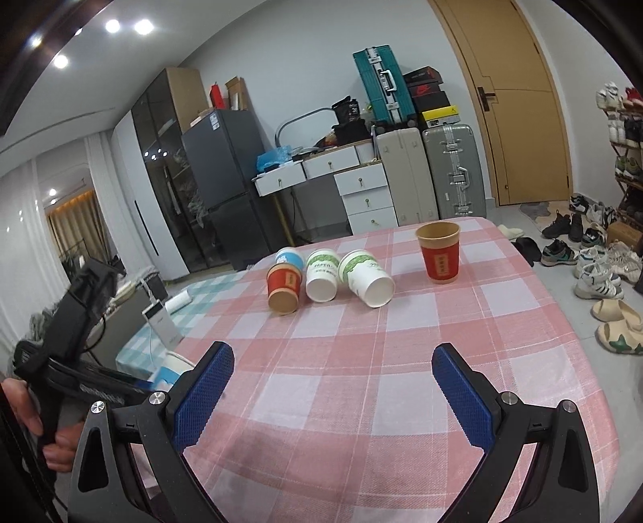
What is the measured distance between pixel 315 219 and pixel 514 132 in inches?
82.74

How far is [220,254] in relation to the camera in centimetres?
240.4

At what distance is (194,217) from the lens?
7.386 ft

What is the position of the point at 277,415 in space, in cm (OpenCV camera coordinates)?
(-6.3, 15.9, 25.0)

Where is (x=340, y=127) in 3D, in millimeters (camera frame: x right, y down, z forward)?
(64, -1055, 1499)

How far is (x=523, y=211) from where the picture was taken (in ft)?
5.174

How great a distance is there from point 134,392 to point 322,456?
0.578ft

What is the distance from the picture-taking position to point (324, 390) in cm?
26.8

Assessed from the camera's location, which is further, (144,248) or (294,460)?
(144,248)

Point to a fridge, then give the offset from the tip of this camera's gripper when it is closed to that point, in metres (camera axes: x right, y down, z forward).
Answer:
(225,181), offset (-0.893, -0.850, 1.697)

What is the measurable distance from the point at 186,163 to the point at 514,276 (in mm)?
2654

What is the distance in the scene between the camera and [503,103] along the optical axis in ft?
4.399

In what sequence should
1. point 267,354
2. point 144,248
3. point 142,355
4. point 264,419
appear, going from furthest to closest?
1. point 144,248
2. point 142,355
3. point 267,354
4. point 264,419

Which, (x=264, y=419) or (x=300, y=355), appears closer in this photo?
(x=264, y=419)

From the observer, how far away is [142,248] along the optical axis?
2.555 m

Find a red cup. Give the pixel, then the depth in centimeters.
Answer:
(283,288), 42.6 centimeters

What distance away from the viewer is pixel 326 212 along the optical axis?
225.7 cm

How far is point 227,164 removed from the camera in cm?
174.5

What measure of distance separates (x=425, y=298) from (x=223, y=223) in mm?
2093
